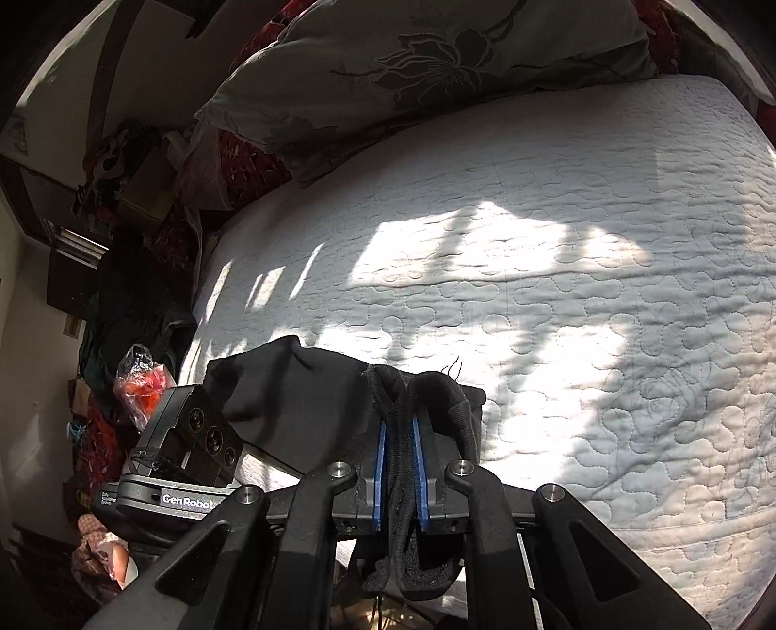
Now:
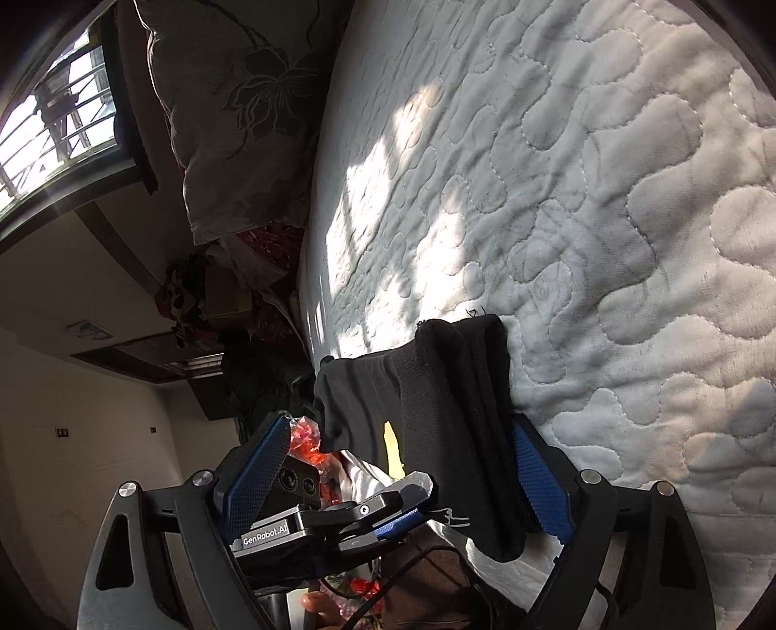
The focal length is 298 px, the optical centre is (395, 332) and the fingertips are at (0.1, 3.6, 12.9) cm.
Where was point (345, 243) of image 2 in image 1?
[428, 253]
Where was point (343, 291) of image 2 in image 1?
[381, 289]
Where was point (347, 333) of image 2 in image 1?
[351, 329]
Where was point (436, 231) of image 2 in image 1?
[594, 333]
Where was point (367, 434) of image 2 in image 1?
[324, 441]
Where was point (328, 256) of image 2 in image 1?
[372, 242]
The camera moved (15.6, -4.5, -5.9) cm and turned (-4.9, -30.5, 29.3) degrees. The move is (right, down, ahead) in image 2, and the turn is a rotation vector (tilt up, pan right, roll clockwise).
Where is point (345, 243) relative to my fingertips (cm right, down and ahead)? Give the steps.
Match in image 1: (428, 253)
Lens distortion: small
Without the rotation = (428, 253) rotated by (4.9, 30.5, -29.3) degrees = (547, 154)
Shift in x = 547 − 345 = 202 px
Pixels from centre = 547 − 395 = 152 px
Depth = (focal length × move right − pixels from centre × move ahead) / shift = (298 × 15.6 − 152 × (-5.9)) / 202 = (4648.8 − (-896.8)) / 202 = 5545.6 / 202 = 27.5 cm
Right of the camera ≈ -4.9 cm
Down from the camera ≈ -8.5 cm
From the fingertips = (right, down, depth) − fingertips = (-4.9, -8.5, 27.5) − (0.1, 3.6, 12.9) = (-5.0, -12.1, 14.6) cm
Between the fingers? no
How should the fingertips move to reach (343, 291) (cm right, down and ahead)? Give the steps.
Match in image 1: (381, 289)
Lens distortion: small
Without the rotation = (381, 289) rotated by (4.9, 30.5, -29.3) degrees = (515, 228)
Shift in x = 515 − 343 = 172 px
Pixels from centre = 515 − 395 = 120 px
Depth = (focal length × move right − pixels from centre × move ahead) / shift = (298 × 15.6 − 120 × (-5.9)) / 172 = (4648.8 − (-708)) / 172 = 5356.8 / 172 = 31.1 cm
Right of the camera = (x − centre x) × depth / focal length = (343 − 395) × 31.1 / 298 = -5.4 cm
Down from the camera = (y − centre y) × depth / focal length = (291 − 332) × 31.1 / 298 = -4.3 cm
From the fingertips = (right, down, depth) − fingertips = (-5.4, -4.3, 31.1) − (0.1, 3.6, 12.9) = (-5.5, -7.9, 18.2) cm
Between the fingers? no
